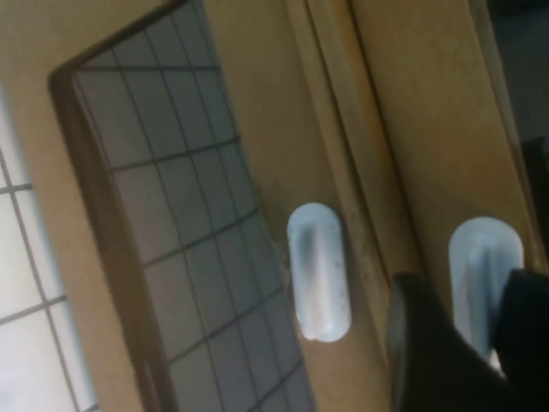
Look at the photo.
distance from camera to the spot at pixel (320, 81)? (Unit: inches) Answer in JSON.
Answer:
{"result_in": 5.3}
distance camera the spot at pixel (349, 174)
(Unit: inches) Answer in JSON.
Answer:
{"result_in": 5.5}
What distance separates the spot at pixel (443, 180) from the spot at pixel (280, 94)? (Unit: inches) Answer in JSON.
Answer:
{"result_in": 2.0}
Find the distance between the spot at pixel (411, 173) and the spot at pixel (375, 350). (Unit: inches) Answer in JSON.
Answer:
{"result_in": 2.1}
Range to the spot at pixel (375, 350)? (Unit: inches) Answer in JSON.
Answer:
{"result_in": 5.9}
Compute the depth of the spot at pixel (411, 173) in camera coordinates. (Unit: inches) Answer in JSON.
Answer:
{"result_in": 5.3}
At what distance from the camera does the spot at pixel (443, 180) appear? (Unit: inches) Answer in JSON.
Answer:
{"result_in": 5.1}
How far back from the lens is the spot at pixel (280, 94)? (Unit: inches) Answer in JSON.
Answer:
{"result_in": 5.7}
